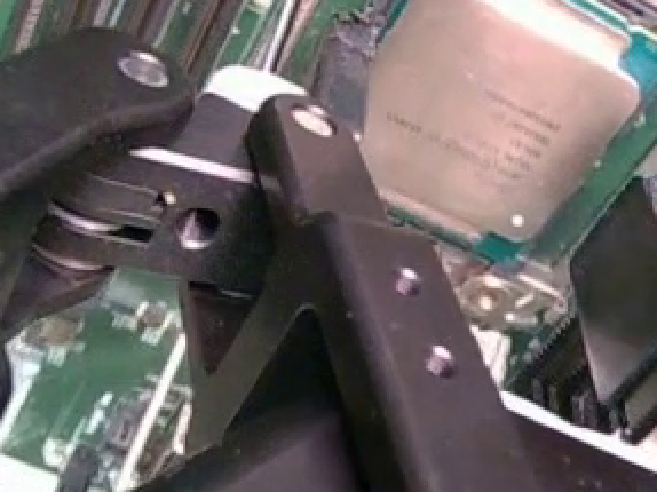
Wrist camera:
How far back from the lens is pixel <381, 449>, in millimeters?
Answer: 71 millimeters
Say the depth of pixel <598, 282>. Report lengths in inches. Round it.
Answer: 5 inches
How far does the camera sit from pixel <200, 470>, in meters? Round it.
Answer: 0.07 meters
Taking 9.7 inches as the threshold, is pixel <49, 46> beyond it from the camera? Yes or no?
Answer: no
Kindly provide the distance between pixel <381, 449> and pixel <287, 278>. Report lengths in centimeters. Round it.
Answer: 3 centimeters
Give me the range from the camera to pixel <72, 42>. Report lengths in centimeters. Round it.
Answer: 10 centimeters
